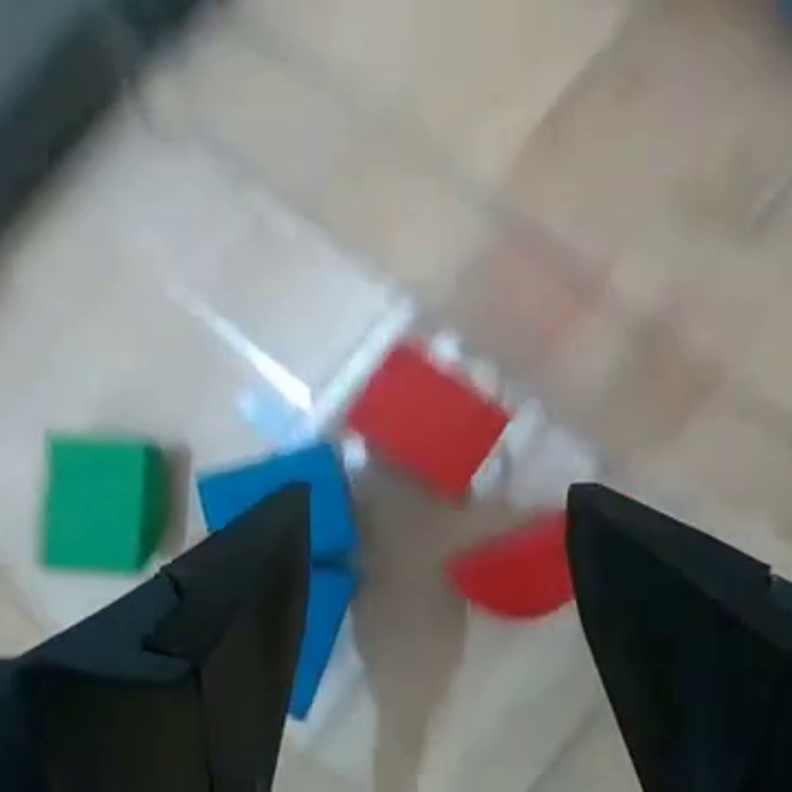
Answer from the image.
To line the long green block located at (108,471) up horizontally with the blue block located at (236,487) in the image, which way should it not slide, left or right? left
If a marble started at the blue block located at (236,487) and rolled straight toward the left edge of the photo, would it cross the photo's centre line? no
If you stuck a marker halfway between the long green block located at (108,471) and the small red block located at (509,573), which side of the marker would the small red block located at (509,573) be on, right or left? right
